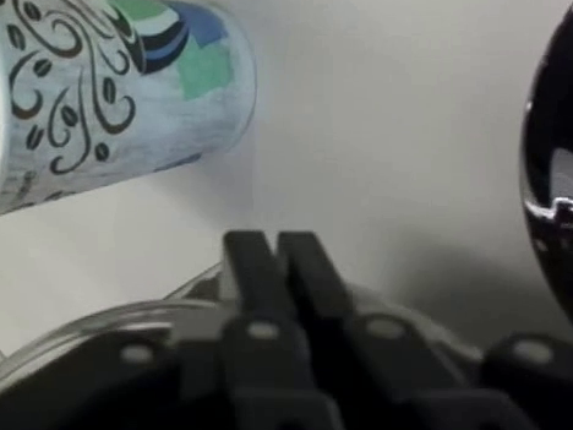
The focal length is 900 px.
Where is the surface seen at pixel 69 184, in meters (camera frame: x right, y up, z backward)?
(-0.070, 0.010, -0.283)

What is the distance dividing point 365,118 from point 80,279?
0.645ft

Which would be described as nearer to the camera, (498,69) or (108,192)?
(498,69)

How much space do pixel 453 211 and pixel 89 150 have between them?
11.3cm

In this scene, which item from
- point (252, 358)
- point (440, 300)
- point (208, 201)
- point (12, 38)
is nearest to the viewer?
point (252, 358)

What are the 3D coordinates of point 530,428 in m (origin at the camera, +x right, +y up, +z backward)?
(0.026, -0.023, -0.105)

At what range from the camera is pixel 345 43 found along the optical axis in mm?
306

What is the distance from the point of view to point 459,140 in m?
0.282

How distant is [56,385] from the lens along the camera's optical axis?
0.361 feet

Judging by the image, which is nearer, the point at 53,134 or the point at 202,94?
the point at 53,134

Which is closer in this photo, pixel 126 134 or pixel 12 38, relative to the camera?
pixel 12 38

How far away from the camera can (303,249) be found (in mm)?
163

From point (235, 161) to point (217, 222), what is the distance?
0.029 m

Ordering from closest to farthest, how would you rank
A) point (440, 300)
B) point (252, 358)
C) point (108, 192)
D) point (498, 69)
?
point (252, 358) < point (498, 69) < point (440, 300) < point (108, 192)

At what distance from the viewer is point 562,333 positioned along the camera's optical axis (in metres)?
0.269

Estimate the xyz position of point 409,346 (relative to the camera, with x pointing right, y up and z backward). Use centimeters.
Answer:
(1.6, -1.8, -13.0)

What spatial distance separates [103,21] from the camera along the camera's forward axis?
0.279 metres

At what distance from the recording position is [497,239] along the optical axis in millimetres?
279

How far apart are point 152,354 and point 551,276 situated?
165mm

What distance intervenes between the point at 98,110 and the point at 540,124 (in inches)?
4.88

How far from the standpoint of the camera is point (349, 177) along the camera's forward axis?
0.314 metres

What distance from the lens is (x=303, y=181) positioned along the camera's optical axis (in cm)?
32.9

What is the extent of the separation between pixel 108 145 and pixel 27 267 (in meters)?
0.217
